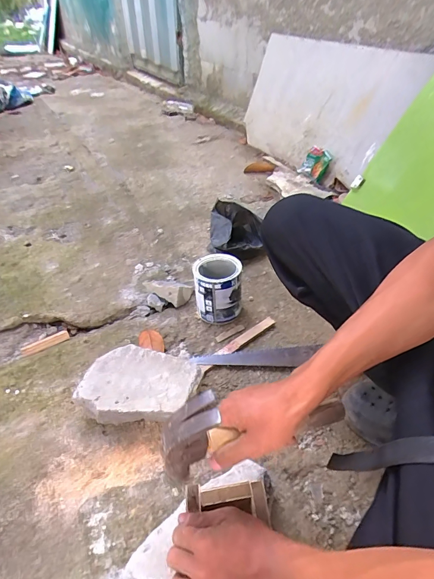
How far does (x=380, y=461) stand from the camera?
34.1 cm

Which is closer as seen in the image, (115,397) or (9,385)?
(115,397)

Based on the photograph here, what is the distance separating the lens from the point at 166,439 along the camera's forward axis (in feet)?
1.121

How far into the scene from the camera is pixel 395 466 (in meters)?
0.325

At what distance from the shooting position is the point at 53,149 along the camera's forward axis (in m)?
1.651

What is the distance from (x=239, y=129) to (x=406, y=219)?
125.5 centimetres

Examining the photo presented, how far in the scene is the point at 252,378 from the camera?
0.696 meters

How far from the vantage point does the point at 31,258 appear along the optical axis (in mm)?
996

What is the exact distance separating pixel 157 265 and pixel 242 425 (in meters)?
0.695

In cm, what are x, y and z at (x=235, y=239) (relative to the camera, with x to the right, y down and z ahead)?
(5.9, -16.0, 107.7)

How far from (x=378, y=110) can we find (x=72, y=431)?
1.426m

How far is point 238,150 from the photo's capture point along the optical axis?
1688 mm

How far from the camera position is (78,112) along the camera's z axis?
2131mm

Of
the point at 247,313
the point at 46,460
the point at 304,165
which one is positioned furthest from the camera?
the point at 304,165

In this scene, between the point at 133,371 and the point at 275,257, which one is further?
the point at 133,371

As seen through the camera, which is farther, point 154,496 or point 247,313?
point 247,313

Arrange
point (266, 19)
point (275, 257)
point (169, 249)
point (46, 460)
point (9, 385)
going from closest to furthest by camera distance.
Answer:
point (275, 257), point (46, 460), point (9, 385), point (169, 249), point (266, 19)

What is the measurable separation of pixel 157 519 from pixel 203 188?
1.125m

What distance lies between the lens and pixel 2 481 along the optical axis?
548mm

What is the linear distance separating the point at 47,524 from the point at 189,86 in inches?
98.79

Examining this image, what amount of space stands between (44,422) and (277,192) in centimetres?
110.6

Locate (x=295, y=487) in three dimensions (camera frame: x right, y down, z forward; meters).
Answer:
(0.129, 0.323, 0.554)

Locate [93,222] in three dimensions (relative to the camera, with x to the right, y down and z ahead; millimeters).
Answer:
(-422, -228, 1155)
